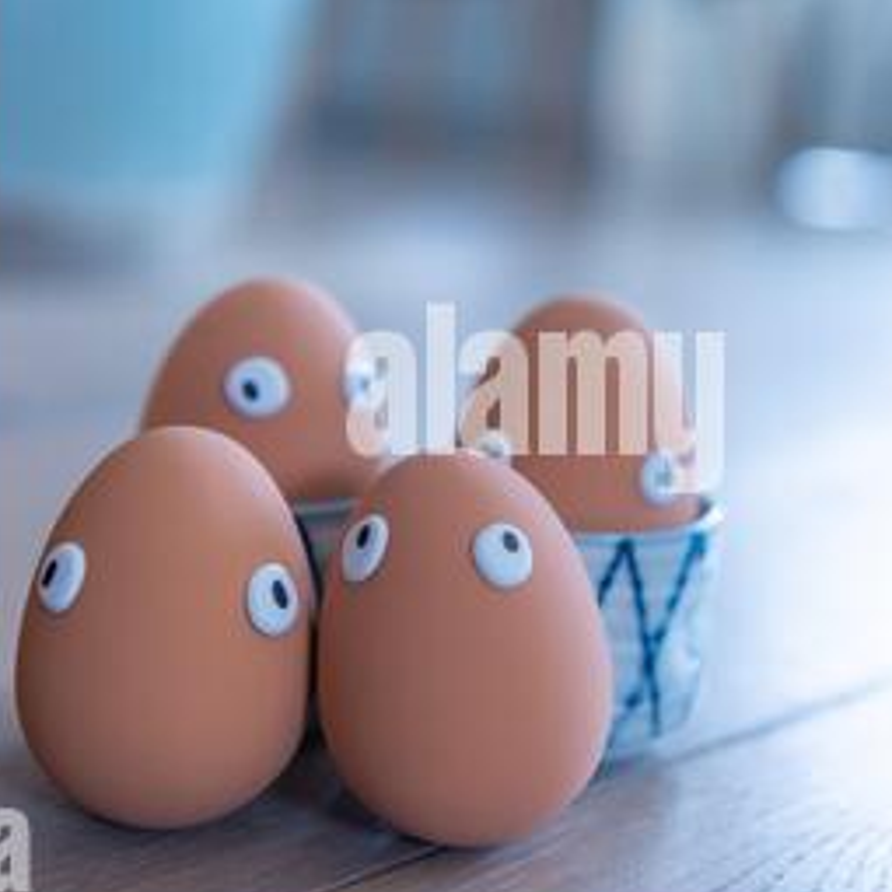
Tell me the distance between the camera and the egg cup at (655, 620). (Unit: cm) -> The distance from the camera to the egg cup at (655, 620) comes out to 51.8 centimeters.
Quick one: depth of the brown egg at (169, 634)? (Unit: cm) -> The distance between the lens and the brown egg at (169, 634) is 46.3 centimeters.
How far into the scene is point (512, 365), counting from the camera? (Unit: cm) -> Point (512, 365) has a depth from the camera of 52.6 centimeters.
